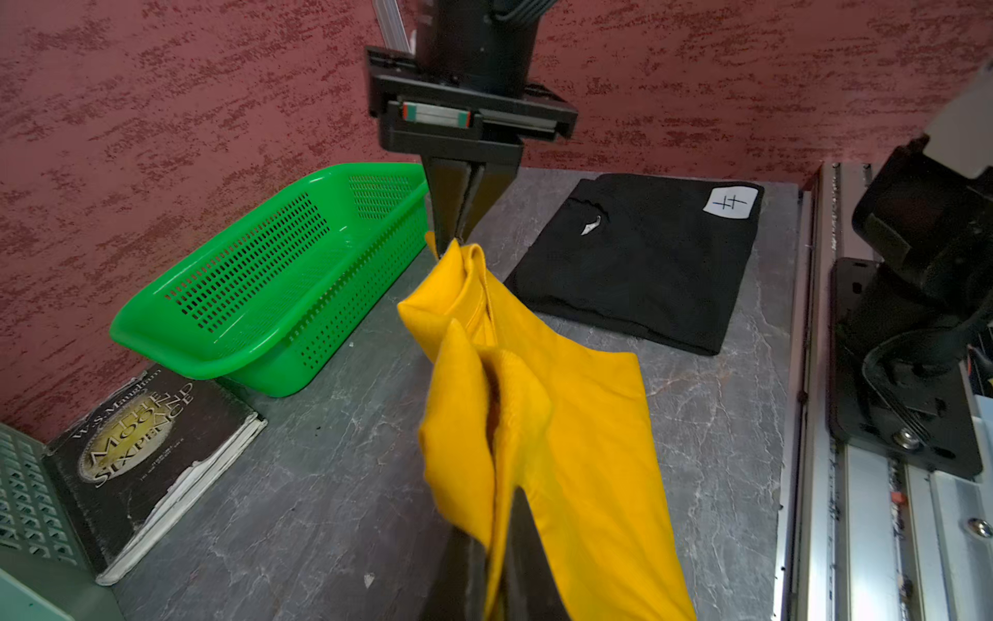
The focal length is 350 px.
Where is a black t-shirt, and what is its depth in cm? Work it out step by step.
Pixel: (644, 259)
Edges: (547, 222), (743, 273)
Apparent span = √((743 − 547)² + (273 − 222)²) = 203 px
Physical span ≈ 24.3 cm
Distance = focal length × physical span / apparent span = 350 × 24.3 / 203 = 41.9 cm
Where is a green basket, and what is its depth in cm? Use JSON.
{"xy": [258, 279], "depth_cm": 53.1}
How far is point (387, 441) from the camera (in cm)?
33.1
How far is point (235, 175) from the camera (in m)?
0.553
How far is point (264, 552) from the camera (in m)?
0.284
